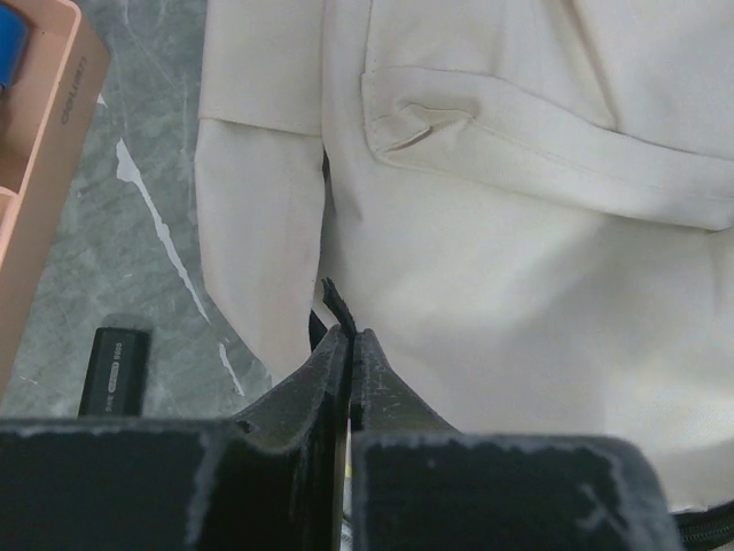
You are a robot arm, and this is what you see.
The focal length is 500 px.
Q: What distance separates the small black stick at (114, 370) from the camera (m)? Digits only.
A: 0.236
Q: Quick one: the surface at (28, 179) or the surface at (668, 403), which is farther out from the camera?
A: surface at (668, 403)
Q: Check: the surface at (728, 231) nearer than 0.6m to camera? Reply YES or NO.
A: YES
